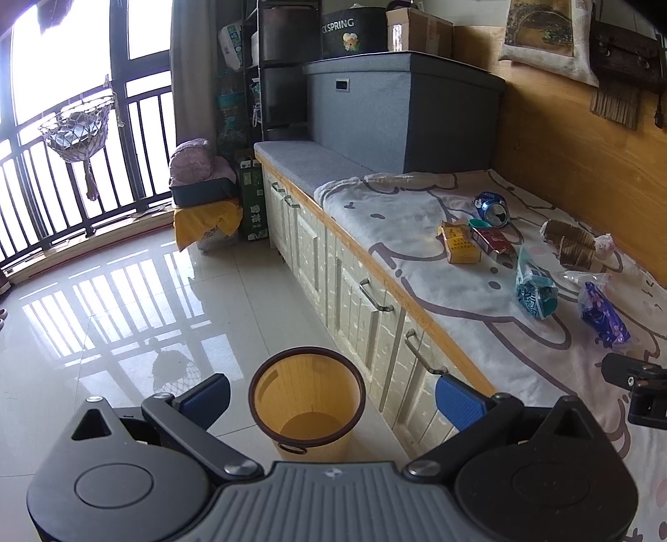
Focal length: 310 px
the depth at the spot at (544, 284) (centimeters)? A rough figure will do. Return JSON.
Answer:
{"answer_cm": 34}
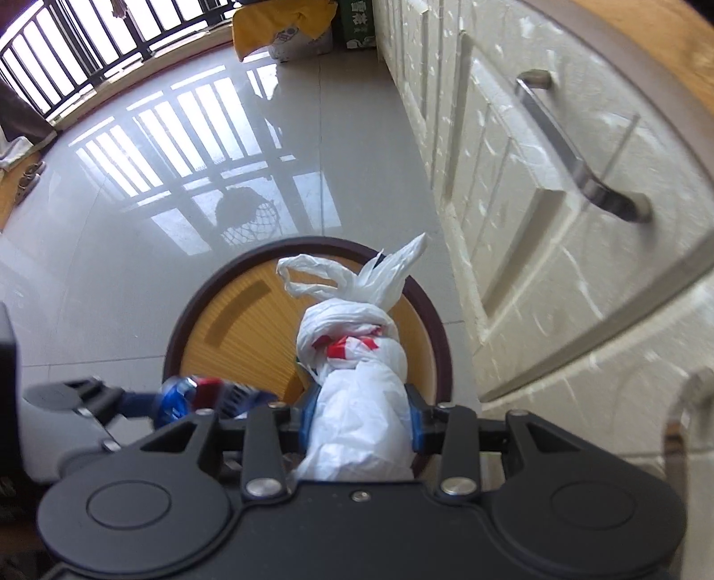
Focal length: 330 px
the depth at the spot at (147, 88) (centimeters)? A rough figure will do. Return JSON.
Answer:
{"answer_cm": 112}
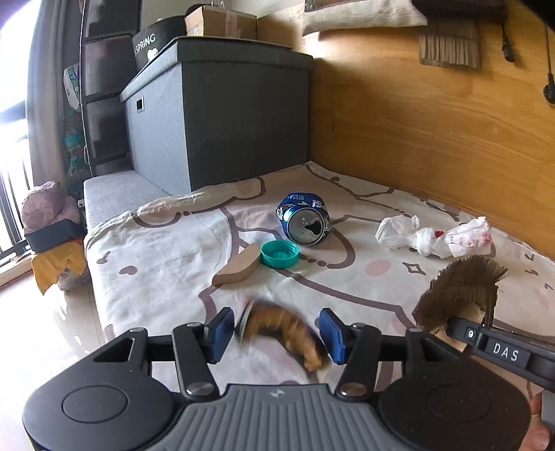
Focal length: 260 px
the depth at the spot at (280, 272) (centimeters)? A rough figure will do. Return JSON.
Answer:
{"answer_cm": 32}
